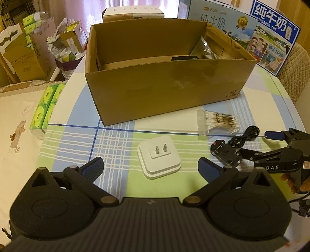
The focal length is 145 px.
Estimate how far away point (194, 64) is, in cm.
20.2
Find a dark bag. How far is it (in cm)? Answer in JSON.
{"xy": [205, 48], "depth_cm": 33.4}
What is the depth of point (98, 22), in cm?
109.2
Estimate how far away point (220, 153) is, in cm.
24.1
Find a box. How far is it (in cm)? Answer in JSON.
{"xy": [164, 81], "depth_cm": 21.7}
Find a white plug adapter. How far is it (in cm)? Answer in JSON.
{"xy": [159, 159], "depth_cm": 21.9}
